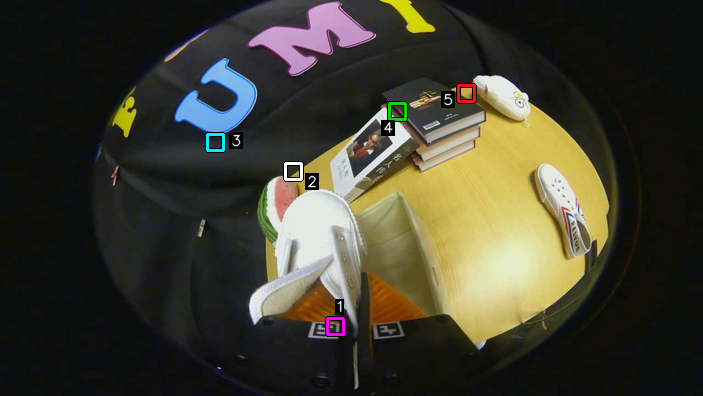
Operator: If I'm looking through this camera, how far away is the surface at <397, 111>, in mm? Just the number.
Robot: 399
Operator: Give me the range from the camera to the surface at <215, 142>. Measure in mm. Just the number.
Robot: 512
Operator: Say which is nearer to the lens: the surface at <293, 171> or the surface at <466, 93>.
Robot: surface at <466, 93>
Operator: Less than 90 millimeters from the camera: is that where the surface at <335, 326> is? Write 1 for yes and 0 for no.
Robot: 1
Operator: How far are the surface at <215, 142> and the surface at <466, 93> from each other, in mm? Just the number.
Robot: 969
